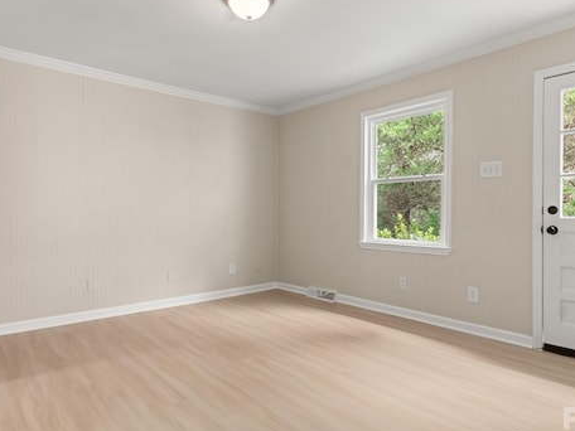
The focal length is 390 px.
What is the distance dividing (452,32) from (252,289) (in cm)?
377

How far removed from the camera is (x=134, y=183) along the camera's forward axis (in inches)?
170

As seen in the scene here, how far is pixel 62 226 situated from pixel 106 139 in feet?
3.25

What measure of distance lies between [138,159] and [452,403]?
3740 mm

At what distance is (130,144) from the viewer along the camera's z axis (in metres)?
4.29

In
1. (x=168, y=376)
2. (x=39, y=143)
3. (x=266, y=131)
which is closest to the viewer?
(x=168, y=376)

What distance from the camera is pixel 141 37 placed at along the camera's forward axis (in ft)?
10.7

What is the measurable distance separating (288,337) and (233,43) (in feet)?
8.49

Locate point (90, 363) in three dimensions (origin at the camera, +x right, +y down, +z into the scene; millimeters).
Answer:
(-1403, 1053, 2817)

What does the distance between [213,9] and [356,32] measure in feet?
3.75

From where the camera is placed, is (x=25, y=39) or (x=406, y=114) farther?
(x=406, y=114)

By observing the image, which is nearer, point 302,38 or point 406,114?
point 302,38

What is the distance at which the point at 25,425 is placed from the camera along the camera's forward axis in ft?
6.54

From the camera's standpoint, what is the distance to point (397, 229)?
4.30 metres

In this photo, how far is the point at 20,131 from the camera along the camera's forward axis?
3.61 meters

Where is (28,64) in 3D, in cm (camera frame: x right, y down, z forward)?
(-239, -139, 364)

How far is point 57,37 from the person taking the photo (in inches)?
128

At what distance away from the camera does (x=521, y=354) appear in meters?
2.98

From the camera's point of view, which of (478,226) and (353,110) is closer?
(478,226)

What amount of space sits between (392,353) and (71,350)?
2.49 m

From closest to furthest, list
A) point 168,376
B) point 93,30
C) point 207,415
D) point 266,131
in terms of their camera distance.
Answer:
1. point 207,415
2. point 168,376
3. point 93,30
4. point 266,131

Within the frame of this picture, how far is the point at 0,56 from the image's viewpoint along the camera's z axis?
3.48 meters

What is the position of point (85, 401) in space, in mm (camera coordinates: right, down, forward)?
(-1144, 1051, 2241)
